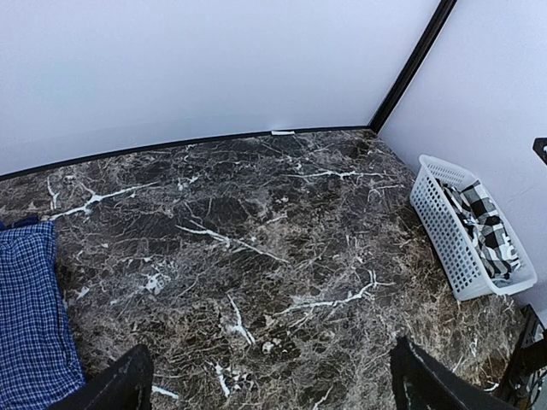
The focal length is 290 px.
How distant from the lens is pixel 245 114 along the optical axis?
0.587 m

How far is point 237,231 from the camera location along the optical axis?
0.430 m

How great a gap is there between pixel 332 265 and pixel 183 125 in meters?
0.365

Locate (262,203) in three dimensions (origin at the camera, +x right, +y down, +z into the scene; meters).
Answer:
(-0.005, -0.004, 0.482)

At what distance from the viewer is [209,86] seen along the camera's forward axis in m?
0.489

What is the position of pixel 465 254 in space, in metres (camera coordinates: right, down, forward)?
(0.361, 0.089, 0.442)

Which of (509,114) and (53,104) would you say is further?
(509,114)

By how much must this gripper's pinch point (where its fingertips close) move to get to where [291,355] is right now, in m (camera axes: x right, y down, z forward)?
(0.028, 0.130, 0.236)

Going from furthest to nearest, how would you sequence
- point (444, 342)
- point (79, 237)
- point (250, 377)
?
point (444, 342) → point (79, 237) → point (250, 377)

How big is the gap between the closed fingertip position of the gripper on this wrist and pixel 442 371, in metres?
0.056

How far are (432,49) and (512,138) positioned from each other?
336 mm

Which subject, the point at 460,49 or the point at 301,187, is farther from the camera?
the point at 460,49

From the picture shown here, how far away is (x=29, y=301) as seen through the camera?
8.61 inches

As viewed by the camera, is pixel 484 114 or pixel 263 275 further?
pixel 484 114

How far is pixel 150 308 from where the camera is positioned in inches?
12.37

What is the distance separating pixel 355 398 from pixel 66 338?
0.345 m

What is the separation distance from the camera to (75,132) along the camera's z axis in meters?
0.404

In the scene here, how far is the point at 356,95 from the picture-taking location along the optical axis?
2.395 feet

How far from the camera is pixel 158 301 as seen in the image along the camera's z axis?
1.063 feet

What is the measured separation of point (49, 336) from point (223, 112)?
47.9 cm

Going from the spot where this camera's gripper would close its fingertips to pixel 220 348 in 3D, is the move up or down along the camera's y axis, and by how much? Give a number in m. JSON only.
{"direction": "down", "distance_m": 0.111}

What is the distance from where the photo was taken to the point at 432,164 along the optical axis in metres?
0.593

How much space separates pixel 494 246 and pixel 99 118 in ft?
2.712

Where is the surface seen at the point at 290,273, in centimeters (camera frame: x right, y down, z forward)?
(3.4, 9.6, 40.9)

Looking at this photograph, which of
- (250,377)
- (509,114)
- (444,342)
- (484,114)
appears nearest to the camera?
(250,377)

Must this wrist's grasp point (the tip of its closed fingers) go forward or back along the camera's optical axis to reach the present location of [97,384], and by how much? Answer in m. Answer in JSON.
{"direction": "back", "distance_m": 0.031}

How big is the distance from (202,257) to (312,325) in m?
0.173
